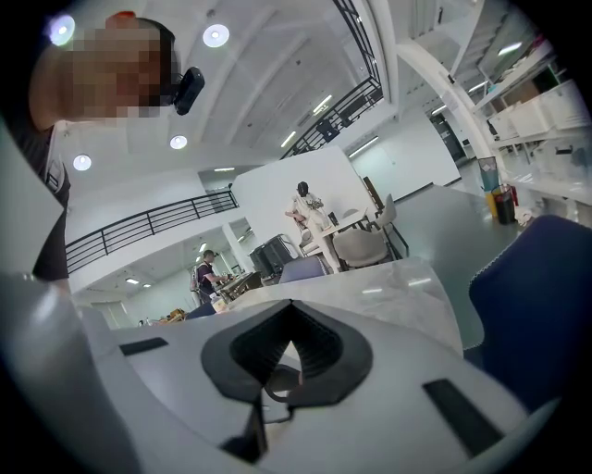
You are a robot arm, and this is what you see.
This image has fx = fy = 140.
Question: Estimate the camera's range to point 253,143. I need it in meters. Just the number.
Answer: 6.43

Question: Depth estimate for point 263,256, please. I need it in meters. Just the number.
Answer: 4.20

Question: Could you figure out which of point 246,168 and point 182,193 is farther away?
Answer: point 246,168

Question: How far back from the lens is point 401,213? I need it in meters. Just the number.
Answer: 3.14

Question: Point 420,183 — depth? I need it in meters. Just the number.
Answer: 3.61

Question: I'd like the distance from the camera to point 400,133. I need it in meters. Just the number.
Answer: 3.32

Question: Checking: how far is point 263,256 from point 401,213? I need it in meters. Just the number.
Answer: 4.14

